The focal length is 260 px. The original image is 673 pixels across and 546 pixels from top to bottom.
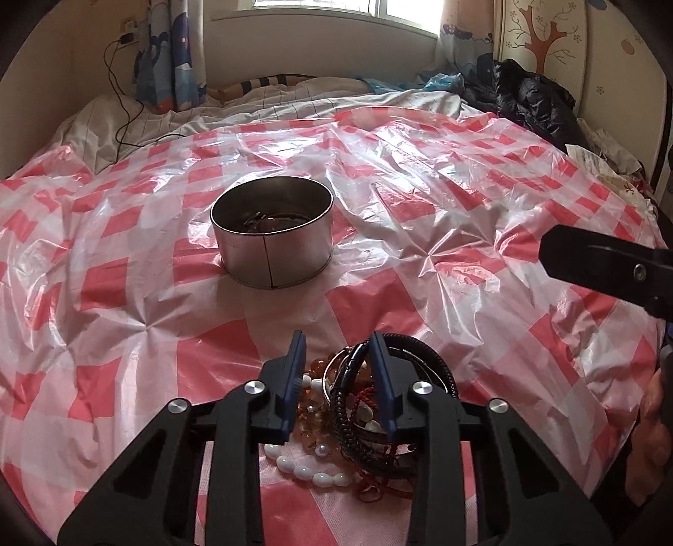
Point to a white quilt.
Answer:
(253, 105)

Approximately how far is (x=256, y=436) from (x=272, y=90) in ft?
3.229

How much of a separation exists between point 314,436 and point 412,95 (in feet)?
3.253

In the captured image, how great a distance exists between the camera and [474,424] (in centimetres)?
6.1

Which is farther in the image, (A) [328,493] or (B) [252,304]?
(B) [252,304]

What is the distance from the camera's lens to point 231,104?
0.688 metres

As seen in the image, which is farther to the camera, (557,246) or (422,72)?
(422,72)

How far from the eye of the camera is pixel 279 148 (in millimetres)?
415

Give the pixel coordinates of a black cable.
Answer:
(122, 101)

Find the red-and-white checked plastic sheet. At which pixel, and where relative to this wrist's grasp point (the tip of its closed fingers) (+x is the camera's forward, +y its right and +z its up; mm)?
[462,235], offset (111, 132, 73)

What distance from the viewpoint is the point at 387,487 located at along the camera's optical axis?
89 mm

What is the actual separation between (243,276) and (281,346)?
0.064m

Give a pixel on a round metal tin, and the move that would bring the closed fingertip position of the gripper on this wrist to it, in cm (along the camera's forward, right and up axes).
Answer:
(274, 235), offset (3.2, -3.8, 5.9)

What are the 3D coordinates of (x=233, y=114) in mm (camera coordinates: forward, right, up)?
(633, -305, 481)

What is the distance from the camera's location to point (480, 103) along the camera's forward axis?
0.768m

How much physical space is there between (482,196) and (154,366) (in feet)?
1.315

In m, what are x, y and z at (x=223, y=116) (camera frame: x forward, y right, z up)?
(0.632, -0.336, 0.476)

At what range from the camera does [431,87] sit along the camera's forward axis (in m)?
0.813

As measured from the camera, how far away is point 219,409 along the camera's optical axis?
0.209 ft

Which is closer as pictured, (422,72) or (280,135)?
(280,135)

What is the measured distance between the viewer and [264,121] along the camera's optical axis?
557mm
